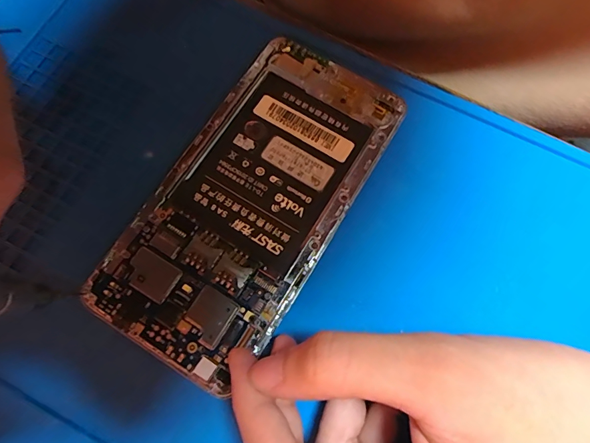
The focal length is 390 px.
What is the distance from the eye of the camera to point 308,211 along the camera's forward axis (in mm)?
158

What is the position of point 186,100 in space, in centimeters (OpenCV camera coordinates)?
(-4.9, -5.5, 17.7)

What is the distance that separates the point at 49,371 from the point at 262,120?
0.410ft

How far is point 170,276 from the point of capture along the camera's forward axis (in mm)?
147

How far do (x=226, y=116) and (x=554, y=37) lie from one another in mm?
189

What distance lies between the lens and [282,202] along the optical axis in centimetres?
15.9

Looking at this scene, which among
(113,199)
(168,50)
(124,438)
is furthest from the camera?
(168,50)

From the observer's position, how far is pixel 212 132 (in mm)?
165

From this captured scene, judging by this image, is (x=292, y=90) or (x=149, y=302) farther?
(x=292, y=90)

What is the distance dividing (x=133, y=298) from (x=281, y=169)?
0.076 metres

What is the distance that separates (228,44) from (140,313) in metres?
0.127

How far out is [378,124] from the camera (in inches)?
6.56

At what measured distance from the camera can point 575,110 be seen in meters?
0.202

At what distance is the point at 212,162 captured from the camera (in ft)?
0.537

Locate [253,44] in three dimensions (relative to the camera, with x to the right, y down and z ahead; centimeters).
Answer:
(-2.0, -8.3, 18.4)

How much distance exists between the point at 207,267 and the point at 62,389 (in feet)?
0.217

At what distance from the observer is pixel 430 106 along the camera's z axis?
0.567 feet

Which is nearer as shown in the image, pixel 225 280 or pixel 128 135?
pixel 225 280

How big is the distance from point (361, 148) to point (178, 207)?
0.258 ft

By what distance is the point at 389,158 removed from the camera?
0.167 metres

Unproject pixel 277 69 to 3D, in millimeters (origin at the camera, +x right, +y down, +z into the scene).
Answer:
(-8, -68, 175)

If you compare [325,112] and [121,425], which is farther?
[325,112]

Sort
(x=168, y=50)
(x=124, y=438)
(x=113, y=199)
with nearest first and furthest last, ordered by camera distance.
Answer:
(x=124, y=438) < (x=113, y=199) < (x=168, y=50)
